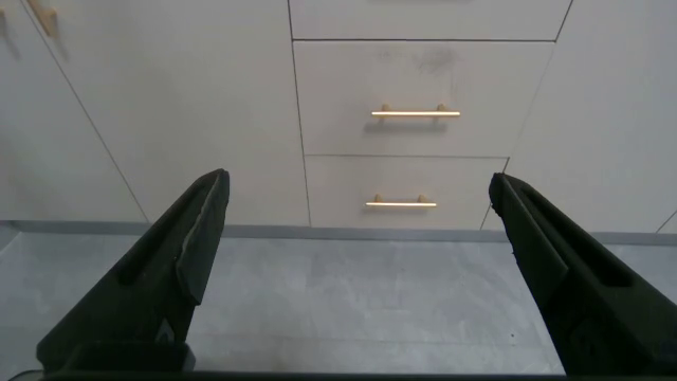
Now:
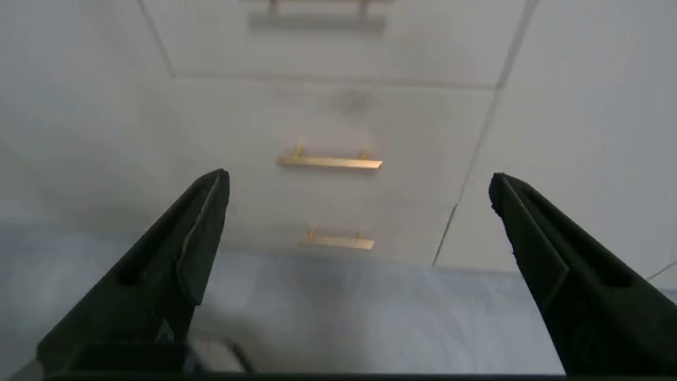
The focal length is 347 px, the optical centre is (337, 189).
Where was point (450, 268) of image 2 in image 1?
[494, 233]
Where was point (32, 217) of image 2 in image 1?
[103, 209]
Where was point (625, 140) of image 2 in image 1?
[645, 82]
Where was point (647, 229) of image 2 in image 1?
[661, 171]
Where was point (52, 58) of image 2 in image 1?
[200, 29]
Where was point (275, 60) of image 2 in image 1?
[388, 24]
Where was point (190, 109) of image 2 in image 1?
[305, 73]
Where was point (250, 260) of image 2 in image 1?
[312, 239]
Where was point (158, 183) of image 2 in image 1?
[249, 155]
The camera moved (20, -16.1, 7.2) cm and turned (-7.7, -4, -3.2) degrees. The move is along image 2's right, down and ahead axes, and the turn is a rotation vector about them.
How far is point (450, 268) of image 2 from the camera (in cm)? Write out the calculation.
In image 1: (494, 233)
Lens distortion: small
Corrected for the turn = (494, 233) rotated by (7.7, 4, 3.2) degrees = (521, 196)
Parallax in y = 196 - 268 = -72 px
Pixels from centre = 196 - 189 = 7 px
Depth = (focal length * move down - pixels from centre * move ahead) / parallax = (347 * (-16.1) - 7 * 7.2) / (-72) = (-5586.7 - 50.4) / (-72) = -5637.1 / (-72) = 78.3 cm
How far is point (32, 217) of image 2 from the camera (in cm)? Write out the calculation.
In image 1: (103, 209)
Lens distortion: small
Corrected for the turn = (103, 209) rotated by (7.7, 4, 3.2) degrees = (137, 150)
Parallax in x = 137 - 32 = 105 px
Pixels from centre = 137 - 337 = -200 px
Depth = (focal length * move right - pixels from centre * move ahead) / parallax = (347 * 20 - (-200) * 7.2) / 105 = (6940 - (-1440)) / 105 = 8380 / 105 = 79.8 cm
